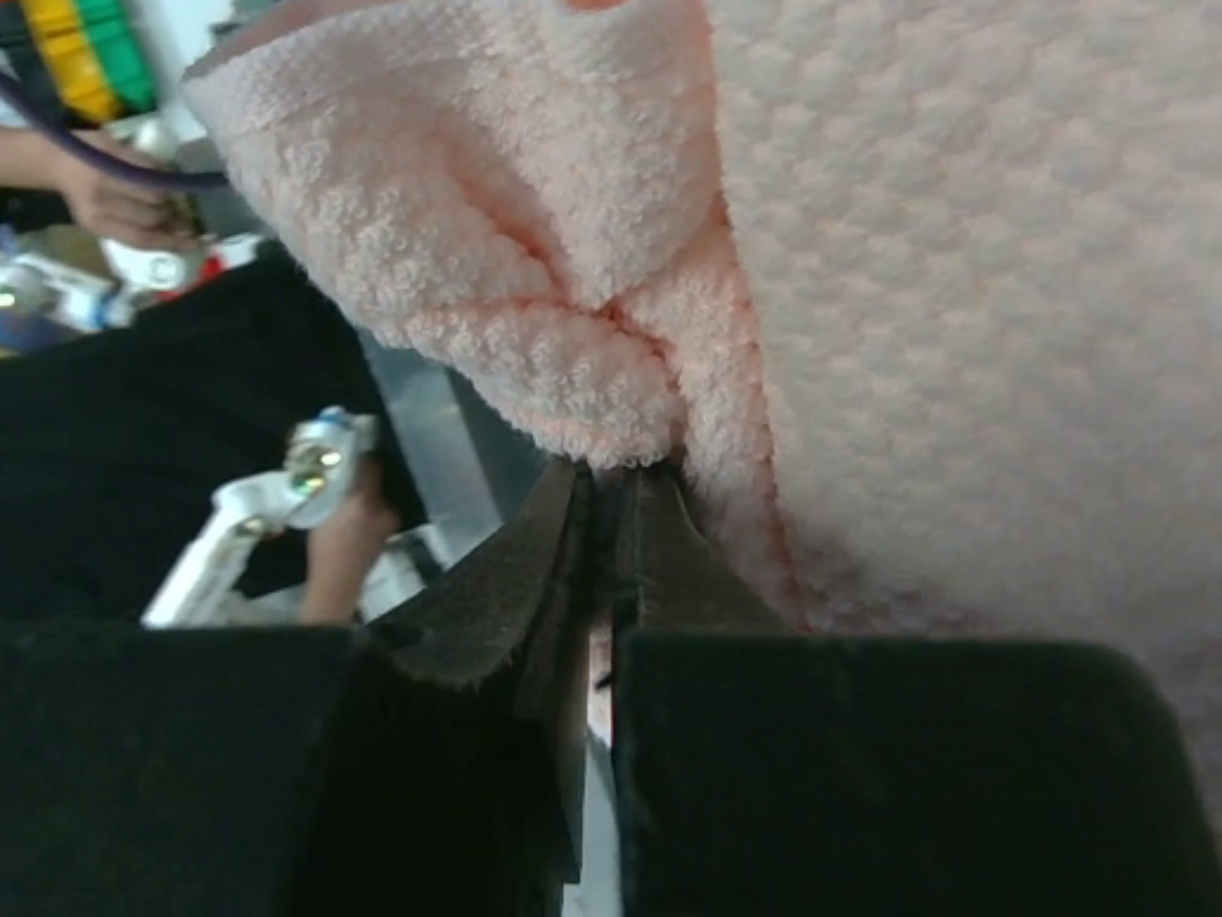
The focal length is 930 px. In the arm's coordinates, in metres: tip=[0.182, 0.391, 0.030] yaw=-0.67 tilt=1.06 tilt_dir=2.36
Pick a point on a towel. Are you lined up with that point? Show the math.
Towel: at (884, 152)
Spot straight below the gripper: (707, 419)
Offset right in the picture ≈ 0.029 m
Offset up in the picture ≈ 0.068 m
Picture right, in the arm's axes = (cos(yaw), sin(yaw)) = (cos(-0.67), sin(-0.67)) = (0.784, -0.621)
Picture up, in the arm's axes = (-sin(yaw), cos(yaw)) = (0.621, 0.784)
Move = offset right × picture right + offset up × picture up = 0.029 × (0.784, -0.621) + 0.068 × (0.621, 0.784) = (0.065, 0.035) m
Target = tip + move = (0.182, 0.391) + (0.065, 0.035) = (0.247, 0.426) m
Distance to move = √(0.065² + 0.035²) = 0.074 m
Lined up (within 0.02 m)? 0.074 ≥ 0.02, so no
